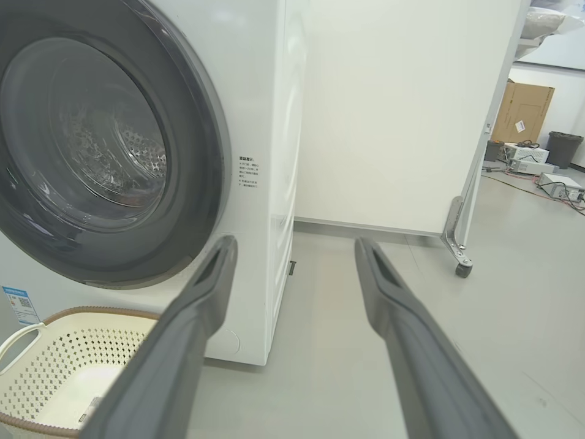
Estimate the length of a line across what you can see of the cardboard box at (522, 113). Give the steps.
True size ≈ 43.9 cm
Edges: (514, 142), (531, 85)
Size in the image = √((531 − 514)² + (142 − 85)²) = 59 px
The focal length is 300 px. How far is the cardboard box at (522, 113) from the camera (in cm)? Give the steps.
Distance from the camera = focal length × true size / size in the image = 300 × 43.9 / 59 = 223.2 cm
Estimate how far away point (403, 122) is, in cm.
91.0
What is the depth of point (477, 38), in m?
0.79
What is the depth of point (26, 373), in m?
0.48
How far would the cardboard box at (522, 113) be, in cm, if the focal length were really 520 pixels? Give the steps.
Distance from the camera = focal length × true size / size in the image = 520 × 43.9 / 59 = 386.9 cm
